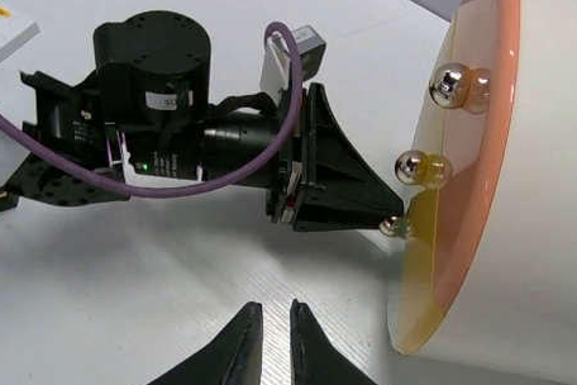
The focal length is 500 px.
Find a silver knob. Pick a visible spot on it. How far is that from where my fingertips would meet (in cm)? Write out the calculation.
Where the fingertips would meet: at (276, 314), depth ≈ 14.9 cm
Silver knob: at (451, 81), depth ≈ 24.5 cm
Ahead = object depth - fingertip depth = 24.5 - 14.9 = 9.6 cm
Right of the fingertips ≈ 8.2 cm
Down from the fingertips ≈ -10.5 cm
Straight-line distance = sqrt(ahead^2 + right^2 + down^2) = sqrt(9.6^2 + 8.2^2 + (-10.5)^2) = 16.4 cm
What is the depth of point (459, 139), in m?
0.238
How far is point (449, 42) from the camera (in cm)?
30.2
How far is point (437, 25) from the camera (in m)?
0.564
